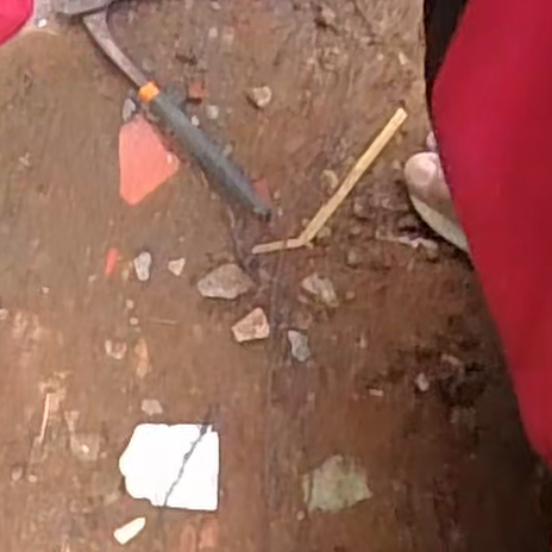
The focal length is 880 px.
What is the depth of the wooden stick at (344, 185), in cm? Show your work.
Endpoints: (258, 255), (406, 110)
Actual span: about 14.3 cm
Apparent span = sqrt((406 - 258)^2 + (255 - 110)^2) = 207 px
Distance from the camera = focal length * actual span / apparent span = 880 * 14.3 / 207 = 60.8 cm
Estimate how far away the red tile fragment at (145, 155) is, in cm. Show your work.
Endpoints: (137, 115), (137, 205)
Actual span: about 6.4 cm
Apparent span = 205 - 115 = 90 px
Distance from the camera = focal length * actual span / apparent span = 880 * 6.4 / 90 = 62.6 cm
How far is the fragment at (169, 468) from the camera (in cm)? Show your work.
Endpoints: (118, 468), (219, 468)
Actual span: about 6.4 cm
Apparent span = 219 - 118 = 101 px
Distance from the camera = focal length * actual span / apparent span = 880 * 6.4 / 101 = 55.8 cm
